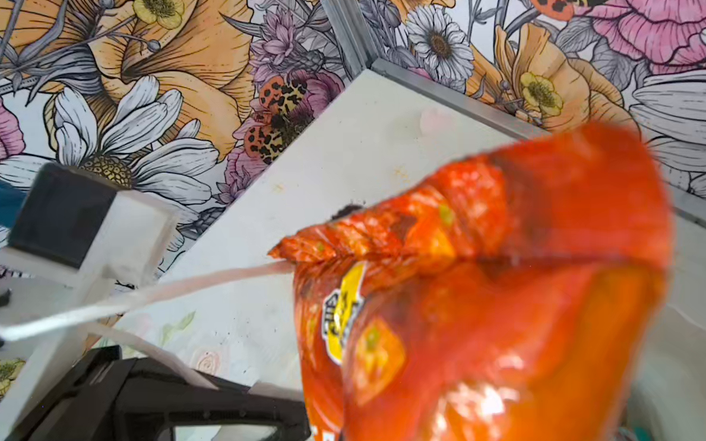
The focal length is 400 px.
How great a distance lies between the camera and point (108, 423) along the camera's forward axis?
15.3 centimetres

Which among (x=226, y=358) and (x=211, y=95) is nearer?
(x=226, y=358)

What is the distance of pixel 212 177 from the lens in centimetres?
68.0

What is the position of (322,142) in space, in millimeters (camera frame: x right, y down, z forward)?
(-47, -118, 646)

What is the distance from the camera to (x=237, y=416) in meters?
0.17

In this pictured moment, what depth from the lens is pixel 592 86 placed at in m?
0.40

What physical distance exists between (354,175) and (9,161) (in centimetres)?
41.5

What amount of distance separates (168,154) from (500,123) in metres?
0.49

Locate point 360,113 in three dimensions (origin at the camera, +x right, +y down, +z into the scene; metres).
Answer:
(0.015, -0.163, 0.644)

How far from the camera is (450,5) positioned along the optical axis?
484mm

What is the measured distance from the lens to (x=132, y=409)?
0.16m

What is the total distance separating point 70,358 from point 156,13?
0.48 m

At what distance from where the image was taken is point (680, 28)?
295 millimetres

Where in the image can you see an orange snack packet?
(478, 352)

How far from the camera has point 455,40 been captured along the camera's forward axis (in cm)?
52.5

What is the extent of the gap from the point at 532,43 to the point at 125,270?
0.44 metres

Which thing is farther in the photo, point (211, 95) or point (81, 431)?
point (211, 95)
